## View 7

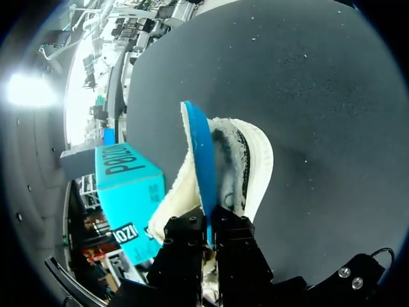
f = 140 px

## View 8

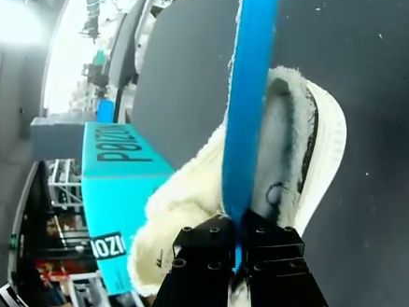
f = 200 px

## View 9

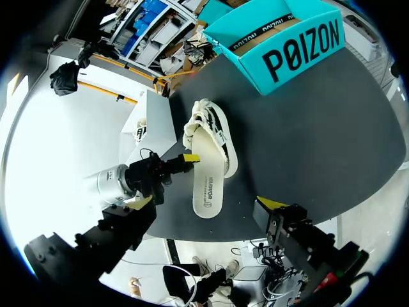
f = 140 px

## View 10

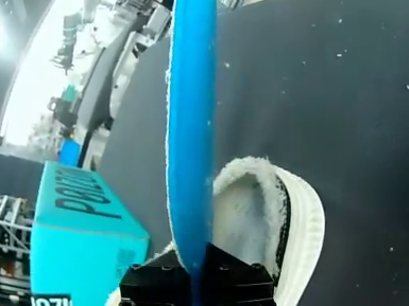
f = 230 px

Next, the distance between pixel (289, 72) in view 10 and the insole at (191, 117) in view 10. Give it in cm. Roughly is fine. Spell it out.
Fourteen centimetres
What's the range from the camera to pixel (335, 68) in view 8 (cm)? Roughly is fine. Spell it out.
Twelve centimetres
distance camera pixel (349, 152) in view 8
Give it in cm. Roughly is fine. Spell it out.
Eleven centimetres
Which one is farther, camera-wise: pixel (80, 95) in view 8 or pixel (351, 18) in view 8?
Pixel (80, 95) in view 8
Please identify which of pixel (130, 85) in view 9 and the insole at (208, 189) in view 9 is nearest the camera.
The insole at (208, 189) in view 9
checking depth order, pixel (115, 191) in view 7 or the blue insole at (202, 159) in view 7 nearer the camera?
The blue insole at (202, 159) in view 7
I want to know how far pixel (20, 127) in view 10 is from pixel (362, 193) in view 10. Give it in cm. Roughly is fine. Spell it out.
Five hundred twenty-four centimetres
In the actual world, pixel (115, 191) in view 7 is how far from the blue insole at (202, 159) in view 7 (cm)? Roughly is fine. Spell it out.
Twenty-two centimetres
